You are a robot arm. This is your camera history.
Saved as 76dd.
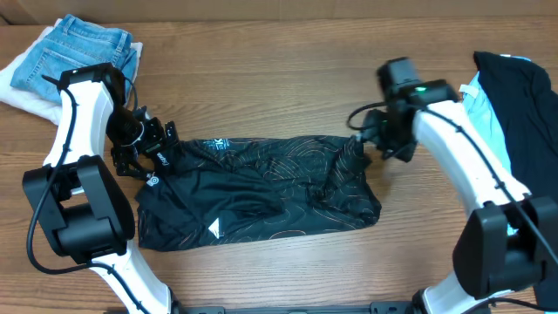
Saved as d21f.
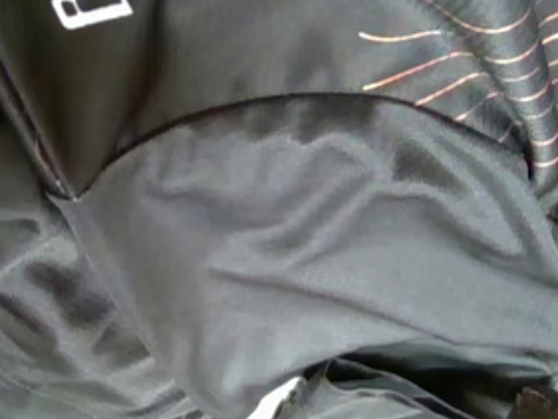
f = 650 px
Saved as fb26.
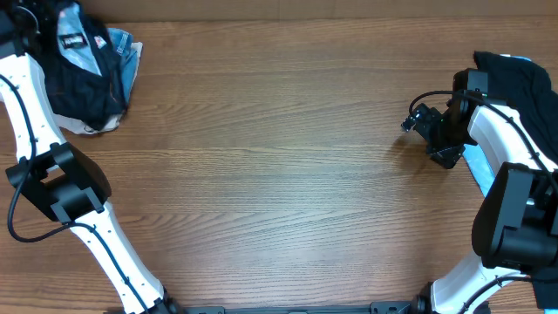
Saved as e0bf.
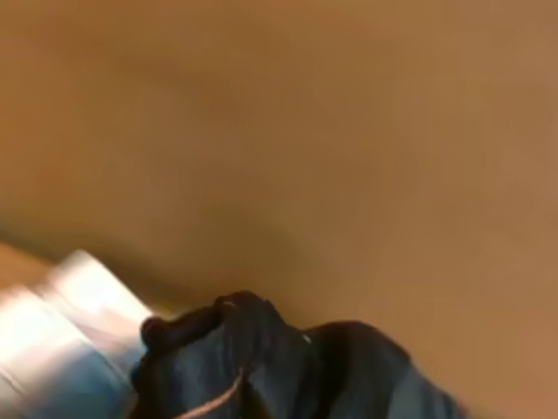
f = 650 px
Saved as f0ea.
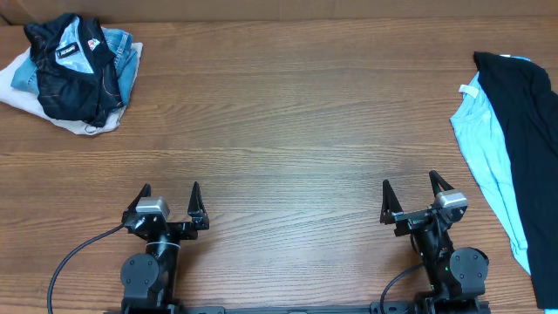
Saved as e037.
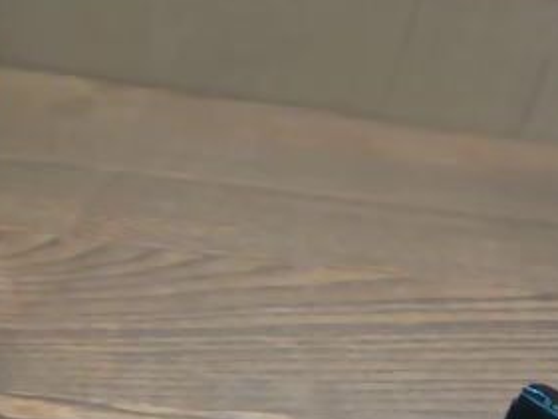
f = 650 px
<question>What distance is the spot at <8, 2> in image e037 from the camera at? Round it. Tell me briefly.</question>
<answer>Close to 0.54 metres.</answer>
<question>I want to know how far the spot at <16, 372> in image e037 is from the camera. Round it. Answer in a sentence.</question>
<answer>I'd estimate 0.29 metres.</answer>
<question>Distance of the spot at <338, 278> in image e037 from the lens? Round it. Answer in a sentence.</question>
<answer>It's roughly 0.41 metres from the lens.</answer>
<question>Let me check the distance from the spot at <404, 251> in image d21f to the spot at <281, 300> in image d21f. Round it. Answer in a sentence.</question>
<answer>My estimate is 0.04 metres.</answer>
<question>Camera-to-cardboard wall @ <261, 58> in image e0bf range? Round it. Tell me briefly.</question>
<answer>Roughly 0.21 metres.</answer>
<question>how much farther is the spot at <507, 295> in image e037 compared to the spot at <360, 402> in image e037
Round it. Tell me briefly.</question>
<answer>0.11 metres.</answer>
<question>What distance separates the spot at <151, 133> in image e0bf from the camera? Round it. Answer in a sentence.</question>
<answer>It's roughly 0.26 metres from the lens.</answer>
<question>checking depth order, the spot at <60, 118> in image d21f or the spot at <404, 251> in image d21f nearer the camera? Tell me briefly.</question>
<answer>Closer: the spot at <60, 118> in image d21f</answer>
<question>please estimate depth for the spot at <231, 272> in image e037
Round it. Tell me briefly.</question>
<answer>Roughly 0.39 metres from the viewpoint.</answer>
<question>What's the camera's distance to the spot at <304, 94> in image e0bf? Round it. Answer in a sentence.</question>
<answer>I'd say 0.21 metres.</answer>
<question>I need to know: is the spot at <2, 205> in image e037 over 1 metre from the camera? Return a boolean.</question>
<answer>False</answer>
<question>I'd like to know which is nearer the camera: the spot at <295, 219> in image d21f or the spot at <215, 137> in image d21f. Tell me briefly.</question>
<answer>The spot at <215, 137> in image d21f, it seems.</answer>
